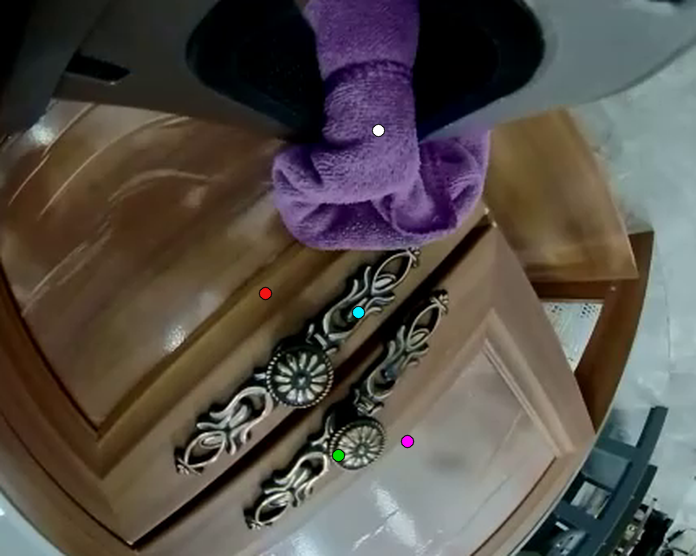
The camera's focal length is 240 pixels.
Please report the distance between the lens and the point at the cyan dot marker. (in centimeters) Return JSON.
{"estimate_cm": 10.0}

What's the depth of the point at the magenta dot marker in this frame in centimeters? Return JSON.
{"estimate_cm": 11.3}

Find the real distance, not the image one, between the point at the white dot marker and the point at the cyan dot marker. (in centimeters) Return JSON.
{"estimate_cm": 6.9}

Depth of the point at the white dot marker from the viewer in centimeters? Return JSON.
{"estimate_cm": 7.3}

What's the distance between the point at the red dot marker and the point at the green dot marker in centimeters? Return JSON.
{"estimate_cm": 6.8}

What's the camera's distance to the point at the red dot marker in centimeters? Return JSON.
{"estimate_cm": 9.7}

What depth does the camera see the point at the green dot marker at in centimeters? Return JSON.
{"estimate_cm": 7.9}

